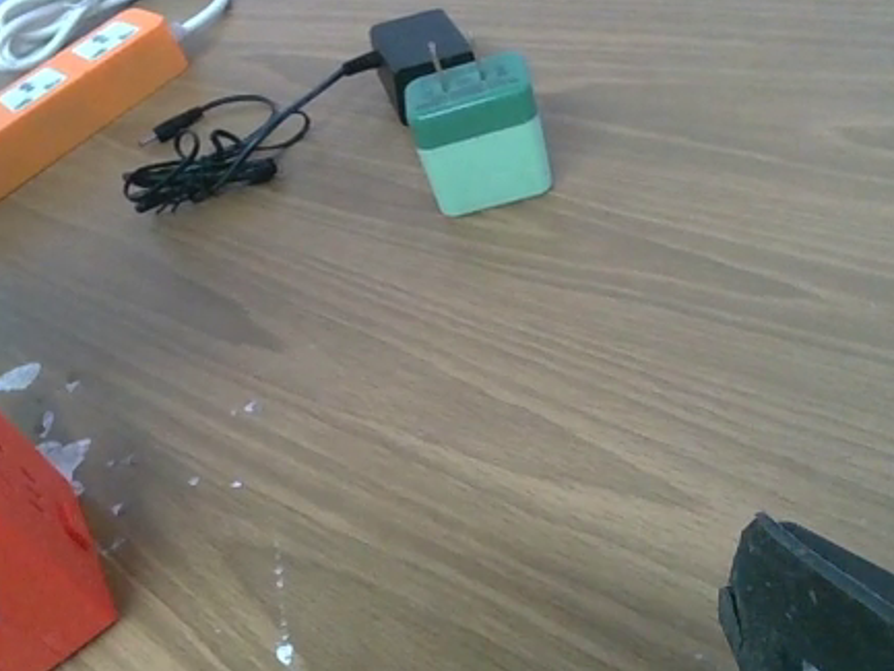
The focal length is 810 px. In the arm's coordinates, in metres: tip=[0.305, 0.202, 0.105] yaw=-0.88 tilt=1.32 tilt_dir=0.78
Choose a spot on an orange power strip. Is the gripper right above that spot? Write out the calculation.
Orange power strip: pixel (60, 104)
Where the gripper would land: below the picture
Offset right in the picture ~ -0.186 m
Offset up in the picture ~ 0.337 m
Picture right, in the arm's axes = (cos(yaw), sin(yaw)) = (cos(-0.88), sin(-0.88)) = (0.637, -0.771)
Picture up, in the arm's axes = (-sin(yaw), cos(yaw)) = (0.771, 0.637)
Move = offset right * picture right + offset up * picture up = -0.186 * (0.637, -0.771) + 0.337 * (0.771, 0.637) = (0.141, 0.358) m
Goal = tip + move = (0.305, 0.202) + (0.141, 0.358) = (0.446, 0.560) m
Distance to move = sqrt(0.141**2 + 0.358**2) = 0.385 m
Lined up (within 0.02 m)? 0.385 >= 0.02, so no
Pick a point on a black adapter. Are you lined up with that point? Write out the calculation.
Black adapter: pixel (416, 44)
Where the gripper would land: below the picture
Offset right in the picture ~ 0.006 m
Offset up in the picture ~ 0.263 m
Picture right, in the arm's axes = (cos(yaw), sin(yaw)) = (cos(-0.88), sin(-0.88)) = (0.637, -0.771)
Picture up, in the arm's axes = (-sin(yaw), cos(yaw)) = (0.771, 0.637)
Move = offset right * picture right + offset up * picture up = 0.006 * (0.637, -0.771) + 0.263 * (0.771, 0.637) = (0.207, 0.163) m
Goal = tip + move = (0.305, 0.202) + (0.207, 0.163) = (0.512, 0.365) m
Distance to move = sqrt(0.207**2 + 0.163**2) = 0.263 m
Lined up (within 0.02 m)? 0.263 >= 0.02, so no
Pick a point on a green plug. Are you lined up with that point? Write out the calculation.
Green plug: pixel (473, 120)
Where the gripper would land: below the picture
Offset right in the picture ~ 0.022 m
Offset up in the picture ~ 0.180 m
Picture right, in the arm's axes = (cos(yaw), sin(yaw)) = (cos(-0.88), sin(-0.88)) = (0.637, -0.771)
Picture up, in the arm's axes = (-sin(yaw), cos(yaw)) = (0.771, 0.637)
Move = offset right * picture right + offset up * picture up = 0.022 * (0.637, -0.771) + 0.180 * (0.771, 0.637) = (0.153, 0.098) m
Goal = tip + move = (0.305, 0.202) + (0.153, 0.098) = (0.458, 0.300) m
Distance to move = sqrt(0.153**2 + 0.098**2) = 0.182 m
Lined up (within 0.02 m)? 0.182 >= 0.02, so no
